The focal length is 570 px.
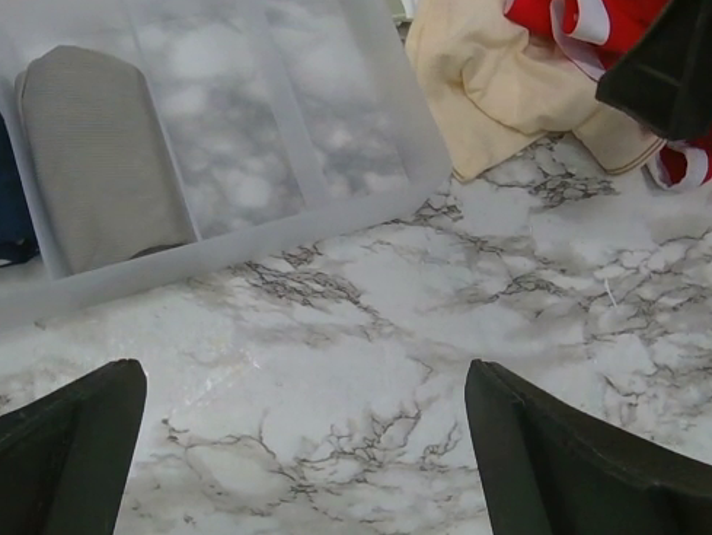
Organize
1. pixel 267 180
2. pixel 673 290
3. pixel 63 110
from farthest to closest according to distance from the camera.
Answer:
1. pixel 673 290
2. pixel 267 180
3. pixel 63 110

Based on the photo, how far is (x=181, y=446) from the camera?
0.996 feet

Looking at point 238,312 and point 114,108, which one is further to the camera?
point 238,312

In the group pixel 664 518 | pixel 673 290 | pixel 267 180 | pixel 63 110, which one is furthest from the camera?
pixel 673 290

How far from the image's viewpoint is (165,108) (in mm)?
357

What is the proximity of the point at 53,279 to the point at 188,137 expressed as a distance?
0.13 metres

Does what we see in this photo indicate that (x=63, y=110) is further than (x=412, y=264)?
No

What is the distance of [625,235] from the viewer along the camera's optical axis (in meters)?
0.41

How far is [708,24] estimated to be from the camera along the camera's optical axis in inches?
9.68

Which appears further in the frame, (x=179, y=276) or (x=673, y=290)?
(x=673, y=290)

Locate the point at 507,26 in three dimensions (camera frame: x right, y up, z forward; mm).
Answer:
(105, 166, 409)

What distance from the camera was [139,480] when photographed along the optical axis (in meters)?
0.29

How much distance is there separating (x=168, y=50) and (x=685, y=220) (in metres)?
0.38

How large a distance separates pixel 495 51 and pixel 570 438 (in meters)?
0.37

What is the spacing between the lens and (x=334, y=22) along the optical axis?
0.40 m

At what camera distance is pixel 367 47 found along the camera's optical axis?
39.6cm

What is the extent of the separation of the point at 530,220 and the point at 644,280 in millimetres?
90

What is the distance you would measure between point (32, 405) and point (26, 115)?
243mm

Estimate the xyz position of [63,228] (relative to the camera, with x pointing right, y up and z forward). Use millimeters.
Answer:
(-150, 20, 286)

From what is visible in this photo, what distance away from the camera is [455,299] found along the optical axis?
365mm

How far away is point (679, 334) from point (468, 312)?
0.504 feet

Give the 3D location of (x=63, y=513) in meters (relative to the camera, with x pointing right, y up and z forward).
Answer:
(-0.053, -0.045, 0.098)

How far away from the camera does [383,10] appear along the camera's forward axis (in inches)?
13.83
